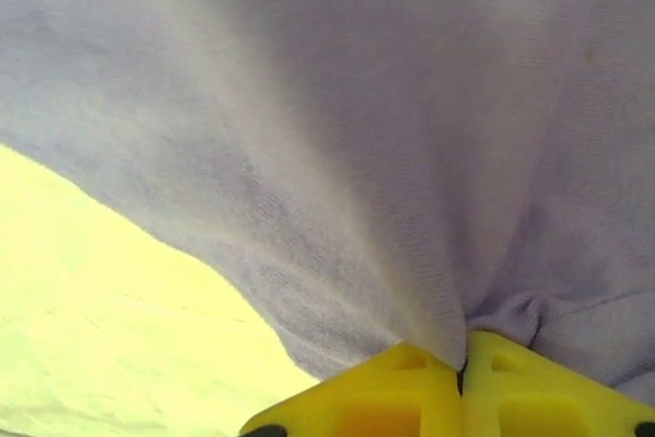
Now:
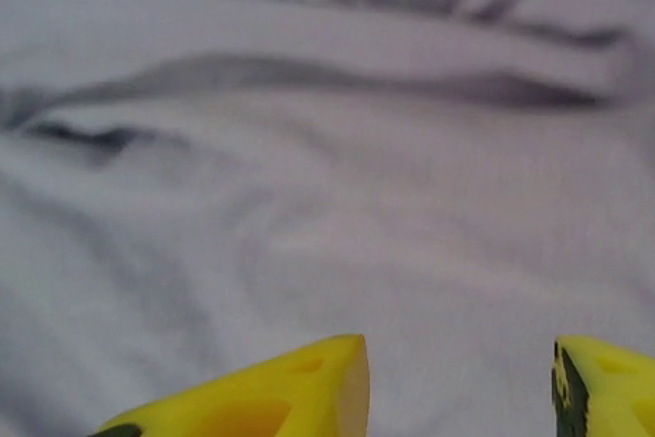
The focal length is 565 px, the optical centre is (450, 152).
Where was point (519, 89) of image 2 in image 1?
out of view
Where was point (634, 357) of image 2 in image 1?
on the gripper
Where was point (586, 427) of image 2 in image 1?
on the gripper
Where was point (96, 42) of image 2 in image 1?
out of view
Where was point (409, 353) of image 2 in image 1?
out of view
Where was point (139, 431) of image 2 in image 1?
on the gripper
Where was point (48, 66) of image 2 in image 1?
out of view
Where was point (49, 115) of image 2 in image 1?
out of view
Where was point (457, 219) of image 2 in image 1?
out of view
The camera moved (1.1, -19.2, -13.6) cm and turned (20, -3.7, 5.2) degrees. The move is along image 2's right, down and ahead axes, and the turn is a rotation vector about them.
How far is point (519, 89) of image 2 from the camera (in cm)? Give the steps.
Match in image 1: out of view, so can't triangulate
Estimated depth ≈ 20.4 cm
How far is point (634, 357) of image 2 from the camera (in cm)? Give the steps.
Match in image 1: it moves with the camera, so can't triangulate
Estimated depth ≈ 8.1 cm
